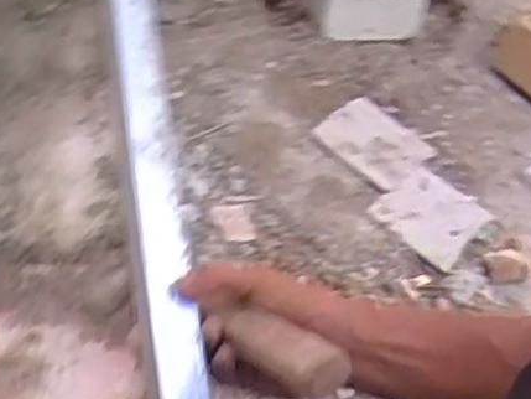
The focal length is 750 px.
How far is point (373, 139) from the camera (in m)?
1.31
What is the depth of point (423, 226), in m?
1.23
